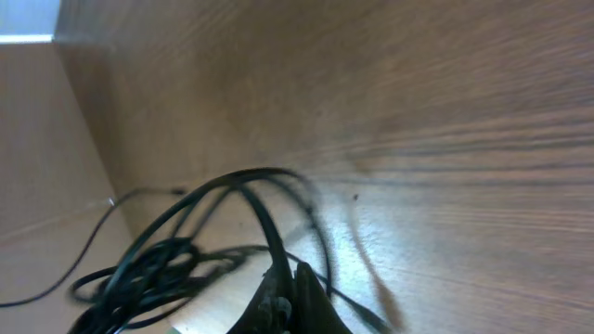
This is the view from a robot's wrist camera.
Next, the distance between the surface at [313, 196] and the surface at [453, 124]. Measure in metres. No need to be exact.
approx. 0.13 metres

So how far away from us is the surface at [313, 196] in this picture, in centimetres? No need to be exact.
approx. 27 centimetres

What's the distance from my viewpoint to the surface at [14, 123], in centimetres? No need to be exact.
approx. 68 centimetres

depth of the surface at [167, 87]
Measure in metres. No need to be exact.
approx. 0.40 metres

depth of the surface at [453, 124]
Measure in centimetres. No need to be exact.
approx. 17 centimetres

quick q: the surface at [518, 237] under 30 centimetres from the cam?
yes

